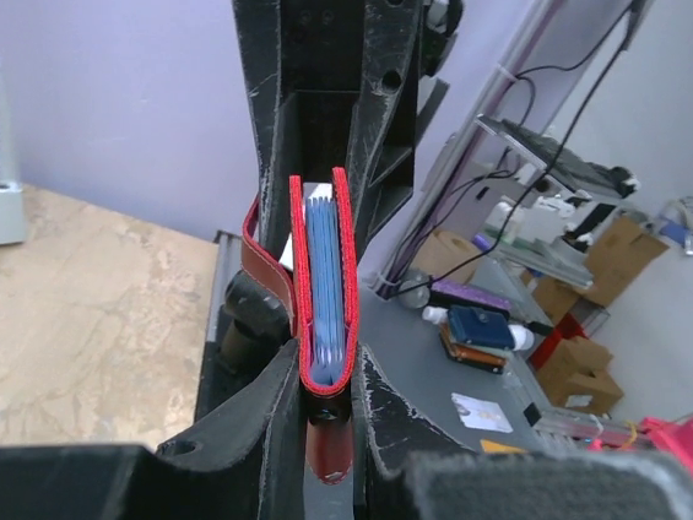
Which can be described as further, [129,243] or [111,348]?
[129,243]

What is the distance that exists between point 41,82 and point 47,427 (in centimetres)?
46.4

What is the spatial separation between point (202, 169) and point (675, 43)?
8.013 feet

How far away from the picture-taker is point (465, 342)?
0.767 metres

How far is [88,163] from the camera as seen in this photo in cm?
70.4

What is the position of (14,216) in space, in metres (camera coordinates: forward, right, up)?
(0.557, -0.385, 0.050)

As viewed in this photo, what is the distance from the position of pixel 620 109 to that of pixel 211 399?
253.5 cm

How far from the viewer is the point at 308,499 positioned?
0.457 meters

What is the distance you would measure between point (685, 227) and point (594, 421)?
2.288 m

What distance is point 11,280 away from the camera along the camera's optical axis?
0.529m

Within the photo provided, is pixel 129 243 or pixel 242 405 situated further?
pixel 129 243

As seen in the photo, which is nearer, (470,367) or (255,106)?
(255,106)

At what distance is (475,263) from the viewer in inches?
37.47

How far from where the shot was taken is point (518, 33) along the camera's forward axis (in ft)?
2.218

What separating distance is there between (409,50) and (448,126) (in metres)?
0.587

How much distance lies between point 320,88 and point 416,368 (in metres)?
0.569

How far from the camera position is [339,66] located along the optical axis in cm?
21.6

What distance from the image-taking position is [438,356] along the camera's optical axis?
775mm

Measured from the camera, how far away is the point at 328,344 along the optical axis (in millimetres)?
120

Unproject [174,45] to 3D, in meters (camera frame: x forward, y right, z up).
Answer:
(0.643, -0.228, 0.284)

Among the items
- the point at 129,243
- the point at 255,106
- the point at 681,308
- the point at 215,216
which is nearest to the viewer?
the point at 255,106

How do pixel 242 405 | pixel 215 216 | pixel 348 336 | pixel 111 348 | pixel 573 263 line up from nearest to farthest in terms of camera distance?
pixel 242 405 < pixel 348 336 < pixel 111 348 < pixel 215 216 < pixel 573 263

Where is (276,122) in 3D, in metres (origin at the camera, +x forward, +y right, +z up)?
(0.205, -0.030, 0.058)
